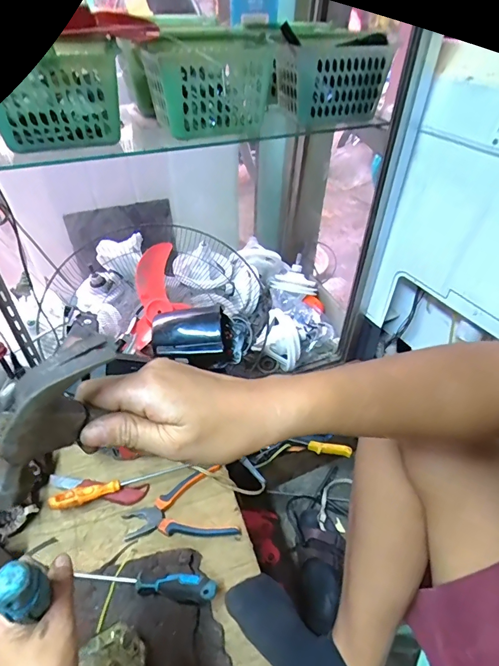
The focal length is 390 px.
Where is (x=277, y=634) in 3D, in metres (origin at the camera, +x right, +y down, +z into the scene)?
(0.036, 0.385, 0.504)

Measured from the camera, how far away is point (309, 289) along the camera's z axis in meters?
1.153

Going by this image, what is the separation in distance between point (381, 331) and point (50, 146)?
83.8 centimetres

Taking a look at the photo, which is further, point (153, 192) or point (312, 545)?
point (153, 192)

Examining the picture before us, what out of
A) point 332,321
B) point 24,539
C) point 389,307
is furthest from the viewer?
point 332,321

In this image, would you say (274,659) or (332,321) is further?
(332,321)

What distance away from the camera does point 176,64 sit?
0.554m

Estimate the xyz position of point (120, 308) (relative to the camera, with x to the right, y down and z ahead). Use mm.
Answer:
(-303, -57, 924)

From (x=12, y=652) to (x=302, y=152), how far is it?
1.039m

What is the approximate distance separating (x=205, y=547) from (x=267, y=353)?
53.4 centimetres

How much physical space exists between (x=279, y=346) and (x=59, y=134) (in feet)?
2.169

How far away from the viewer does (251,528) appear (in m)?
0.903

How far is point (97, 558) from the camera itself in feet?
2.006

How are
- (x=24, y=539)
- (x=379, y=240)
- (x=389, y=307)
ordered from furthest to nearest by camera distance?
(x=389, y=307)
(x=379, y=240)
(x=24, y=539)

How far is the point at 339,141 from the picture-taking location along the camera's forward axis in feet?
8.672

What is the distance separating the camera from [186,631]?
535mm

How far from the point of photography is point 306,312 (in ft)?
3.658

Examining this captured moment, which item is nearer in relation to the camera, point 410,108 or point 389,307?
point 410,108

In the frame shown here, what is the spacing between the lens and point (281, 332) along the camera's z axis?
102.5 cm

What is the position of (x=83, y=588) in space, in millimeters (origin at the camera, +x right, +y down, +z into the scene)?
(-237, 364, 560)

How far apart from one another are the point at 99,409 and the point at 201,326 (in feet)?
1.829

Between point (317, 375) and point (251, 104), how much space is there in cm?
53.6

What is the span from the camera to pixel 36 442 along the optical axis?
0.699 ft
